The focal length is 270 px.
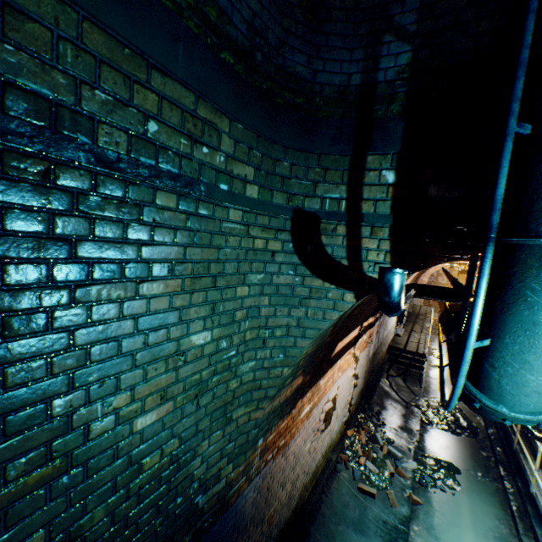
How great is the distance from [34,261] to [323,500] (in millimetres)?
5593

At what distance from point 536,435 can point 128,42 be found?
10.1 ft

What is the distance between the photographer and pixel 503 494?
5.66 m

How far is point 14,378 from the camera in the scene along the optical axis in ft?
3.24

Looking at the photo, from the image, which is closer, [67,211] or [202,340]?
[67,211]

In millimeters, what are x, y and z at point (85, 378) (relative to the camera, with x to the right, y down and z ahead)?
(-820, 478, 1200)

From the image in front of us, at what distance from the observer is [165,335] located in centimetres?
154

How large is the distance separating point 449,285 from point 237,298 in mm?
40689

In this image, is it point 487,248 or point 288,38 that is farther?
point 288,38

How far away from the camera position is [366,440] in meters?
6.30

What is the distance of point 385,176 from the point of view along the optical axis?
6.86ft

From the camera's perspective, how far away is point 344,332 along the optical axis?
4.16 m

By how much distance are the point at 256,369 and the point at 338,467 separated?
4.40 metres

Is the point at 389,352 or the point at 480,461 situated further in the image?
the point at 389,352

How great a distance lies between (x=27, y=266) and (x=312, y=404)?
3.76 metres

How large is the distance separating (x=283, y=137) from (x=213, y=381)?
6.27 ft

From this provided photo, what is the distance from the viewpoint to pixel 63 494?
1.19 metres

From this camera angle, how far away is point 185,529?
1911 millimetres

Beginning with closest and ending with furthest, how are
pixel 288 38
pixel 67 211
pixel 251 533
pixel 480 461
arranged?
pixel 67 211 < pixel 288 38 < pixel 251 533 < pixel 480 461

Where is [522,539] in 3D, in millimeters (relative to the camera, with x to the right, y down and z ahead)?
(4274, 4577, 4613)

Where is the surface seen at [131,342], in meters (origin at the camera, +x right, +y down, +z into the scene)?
(-0.70, 0.36, 1.37)

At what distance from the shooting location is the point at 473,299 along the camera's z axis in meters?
1.31

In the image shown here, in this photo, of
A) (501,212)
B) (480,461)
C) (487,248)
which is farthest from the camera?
(480,461)
